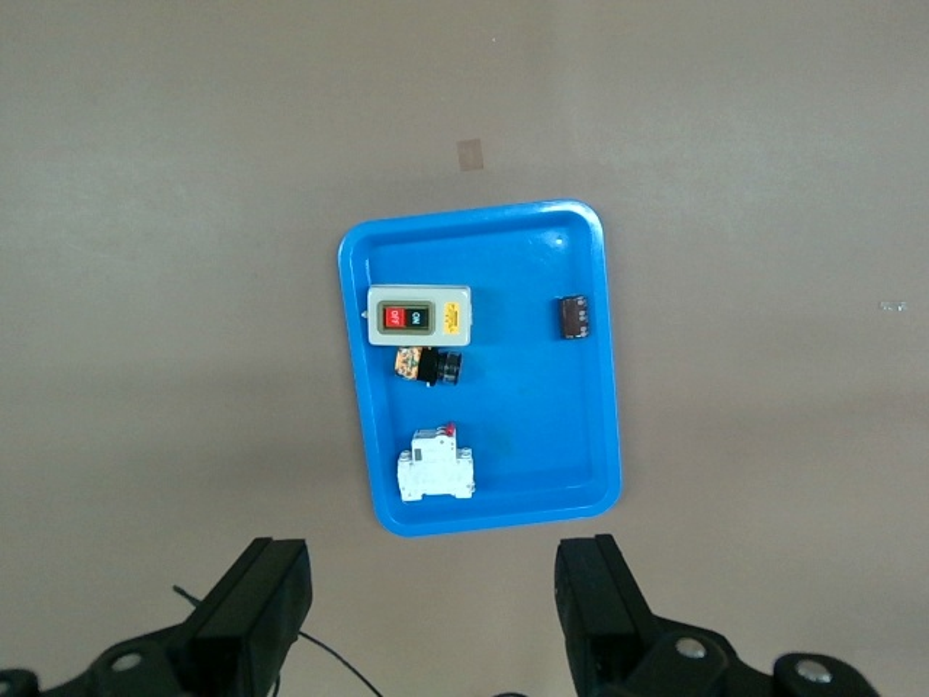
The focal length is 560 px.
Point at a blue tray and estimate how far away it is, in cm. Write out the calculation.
Pixel: (530, 405)
Edges: (466, 211), (502, 526)
Apparent size = sqrt((502 - 466)^2 + (526 - 211)^2) = 317 px
True size ≈ 33.0 cm
Depth = focal length * true size / apparent size = 560 * 33.0 / 317 = 58.3 cm
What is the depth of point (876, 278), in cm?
59.1
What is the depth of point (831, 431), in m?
0.619
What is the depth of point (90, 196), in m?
0.572
